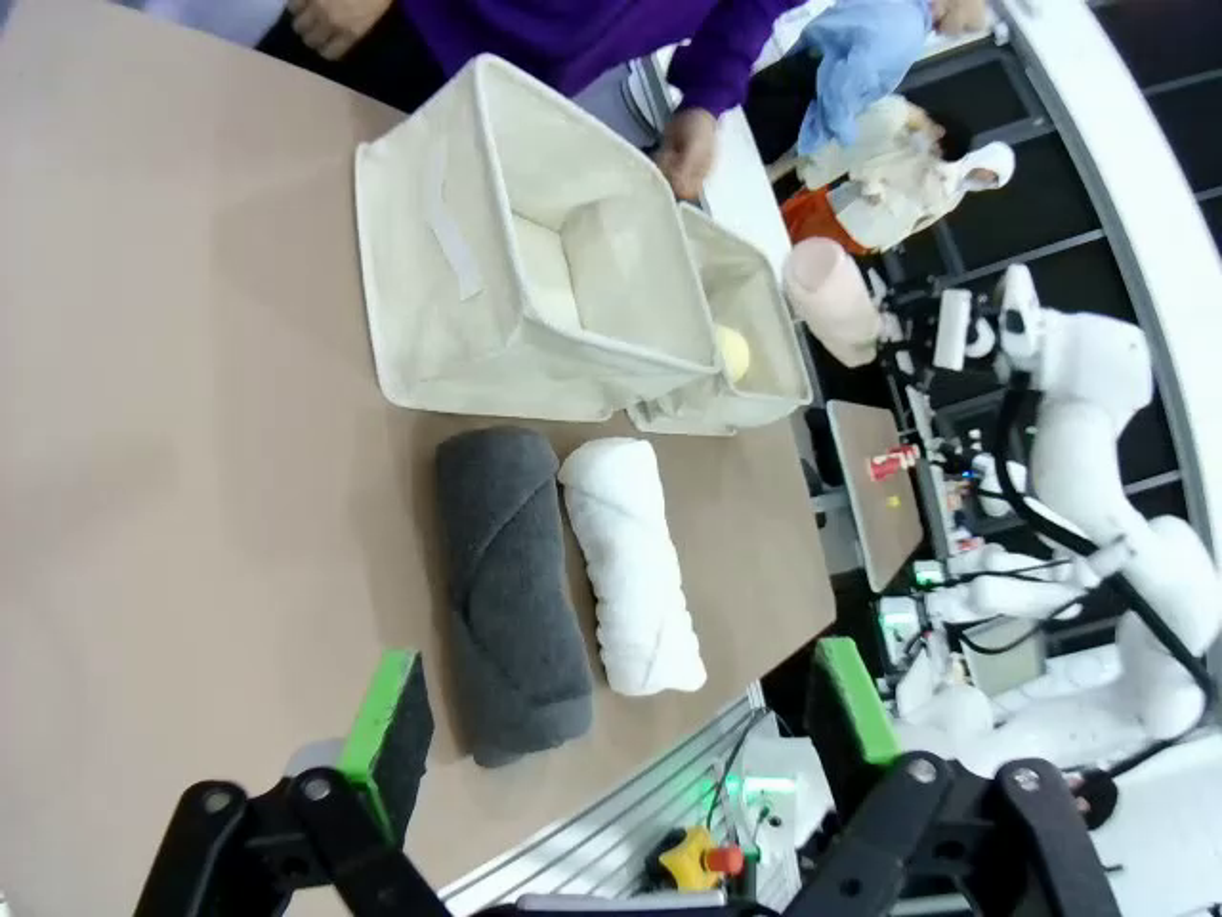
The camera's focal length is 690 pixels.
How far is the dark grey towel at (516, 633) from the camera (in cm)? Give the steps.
Physical span ≈ 20.5 cm
Opposite edges: (483, 429), (535, 750)
Apparent span = √((535 − 483)² + (750 − 429)²) = 325 px
Distance from the camera = focal length × physical span / apparent span = 690 × 20.5 / 325 = 43.5 cm
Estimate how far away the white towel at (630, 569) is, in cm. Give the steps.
Physical span ≈ 20.4 cm
Opposite edges: (600, 439), (659, 690)
Apparent span = √((659 − 600)² + (690 − 439)²) = 258 px
Distance from the camera = focal length × physical span / apparent span = 690 × 20.4 / 258 = 54.6 cm
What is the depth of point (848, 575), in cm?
214.6
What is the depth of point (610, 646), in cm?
54.0
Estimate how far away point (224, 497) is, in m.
0.331
